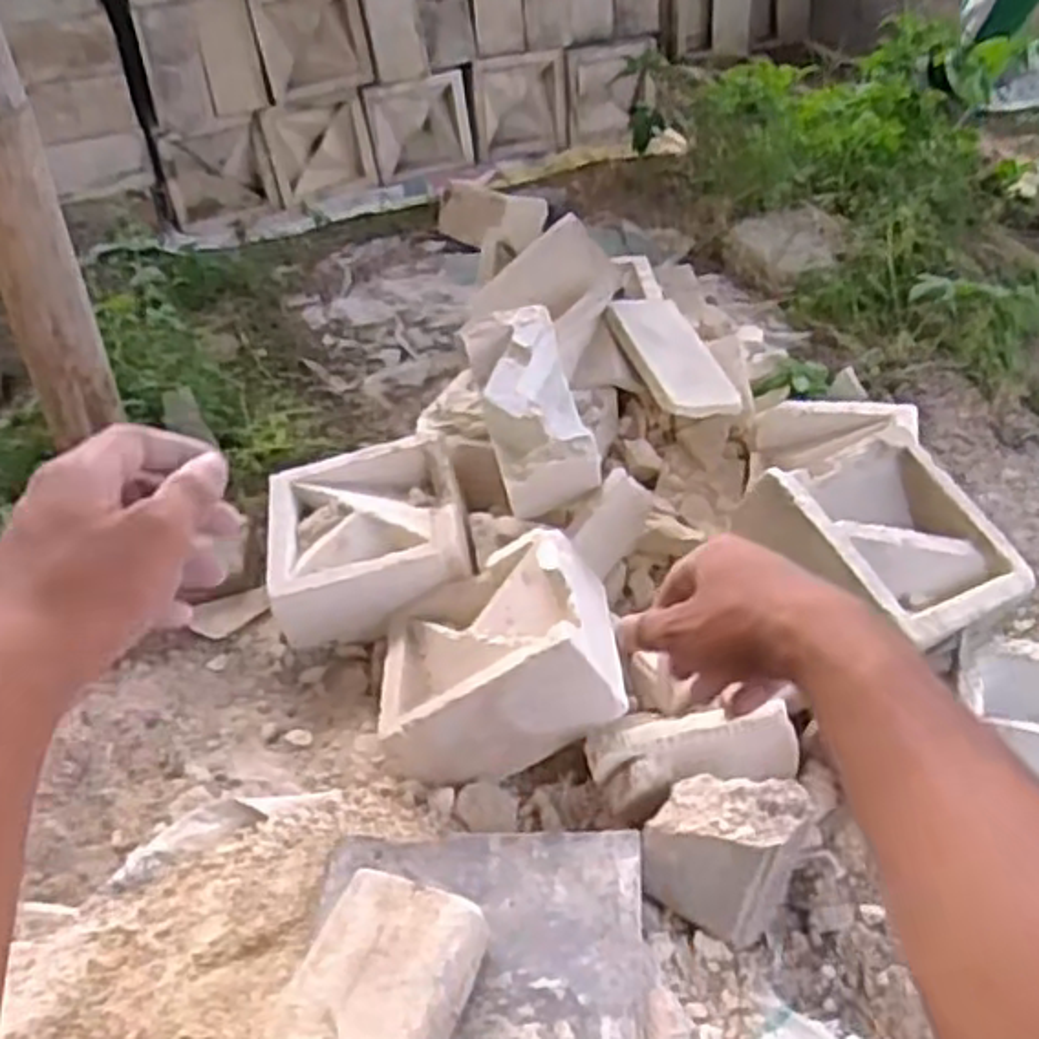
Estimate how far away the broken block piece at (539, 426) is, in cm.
115.9
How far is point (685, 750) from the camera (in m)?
0.876
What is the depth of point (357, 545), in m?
1.131
